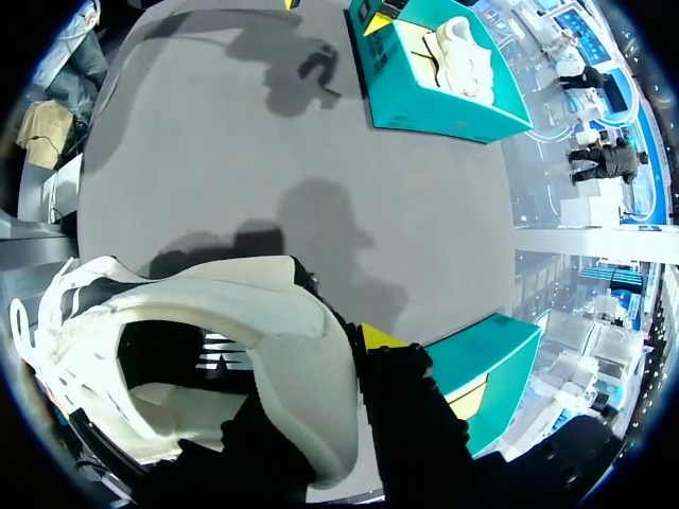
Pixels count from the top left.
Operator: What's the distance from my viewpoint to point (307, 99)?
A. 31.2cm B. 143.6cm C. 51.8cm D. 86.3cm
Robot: A.
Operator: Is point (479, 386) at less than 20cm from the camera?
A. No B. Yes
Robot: A.
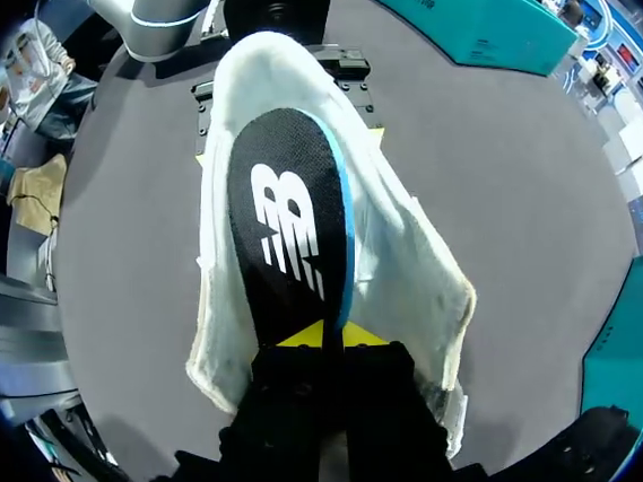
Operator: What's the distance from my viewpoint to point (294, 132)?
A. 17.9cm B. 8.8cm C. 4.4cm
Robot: B.
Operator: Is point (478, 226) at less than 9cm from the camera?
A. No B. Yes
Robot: A.
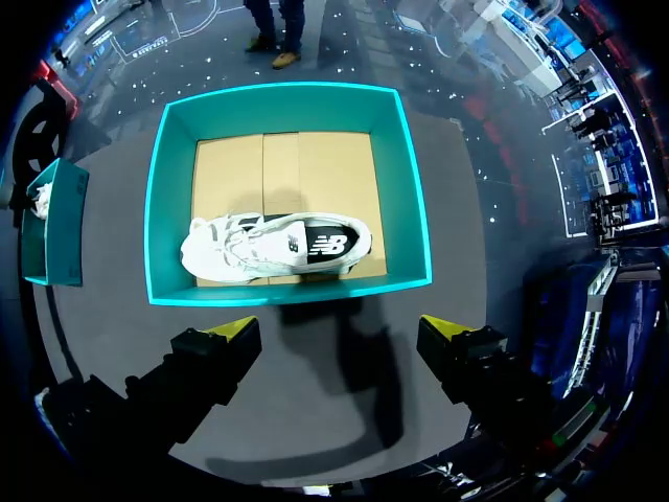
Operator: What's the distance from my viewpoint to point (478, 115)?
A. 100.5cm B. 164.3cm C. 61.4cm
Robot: A.
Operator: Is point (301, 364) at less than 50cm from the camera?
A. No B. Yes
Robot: B.
